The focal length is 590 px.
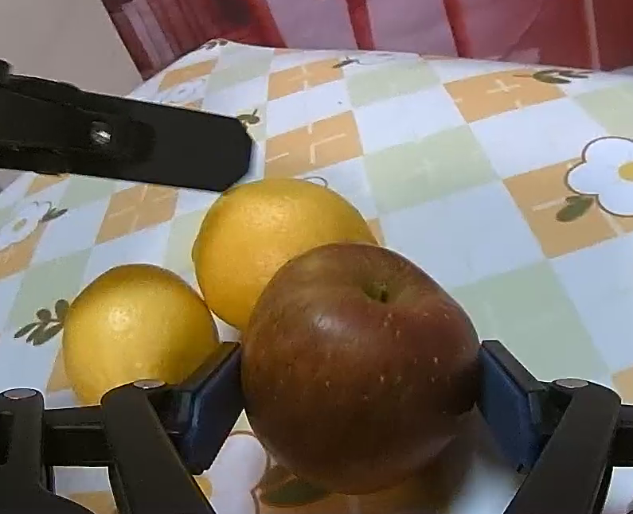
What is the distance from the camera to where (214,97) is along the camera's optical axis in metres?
0.444

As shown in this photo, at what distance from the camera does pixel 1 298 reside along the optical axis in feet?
1.093

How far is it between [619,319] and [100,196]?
328mm

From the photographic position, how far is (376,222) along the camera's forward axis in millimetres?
255

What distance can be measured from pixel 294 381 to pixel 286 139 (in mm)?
246

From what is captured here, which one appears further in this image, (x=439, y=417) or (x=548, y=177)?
(x=548, y=177)

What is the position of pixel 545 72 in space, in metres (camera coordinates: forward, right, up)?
(0.309, 0.130, 0.104)

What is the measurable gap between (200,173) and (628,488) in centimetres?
12.6

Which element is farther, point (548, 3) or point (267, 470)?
point (548, 3)

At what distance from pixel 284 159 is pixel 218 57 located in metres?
0.253

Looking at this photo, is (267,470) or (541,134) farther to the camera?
(541,134)

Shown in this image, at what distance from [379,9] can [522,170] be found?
0.580 metres

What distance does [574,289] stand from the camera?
18.7 cm

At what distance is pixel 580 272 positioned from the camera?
0.627ft

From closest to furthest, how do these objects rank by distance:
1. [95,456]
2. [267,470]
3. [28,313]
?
[95,456], [267,470], [28,313]

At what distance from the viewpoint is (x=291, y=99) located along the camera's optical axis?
0.387m

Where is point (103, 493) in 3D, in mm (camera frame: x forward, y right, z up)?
(195, -78, -86)

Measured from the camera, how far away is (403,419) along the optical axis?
115 millimetres

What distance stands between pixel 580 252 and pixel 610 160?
58 millimetres

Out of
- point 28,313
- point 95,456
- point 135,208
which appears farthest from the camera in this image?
point 135,208

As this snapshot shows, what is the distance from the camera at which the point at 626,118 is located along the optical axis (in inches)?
9.64

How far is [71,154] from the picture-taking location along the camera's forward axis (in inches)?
4.61

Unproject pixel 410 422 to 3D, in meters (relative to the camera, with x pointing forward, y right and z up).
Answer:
(0.116, 0.018, -0.034)
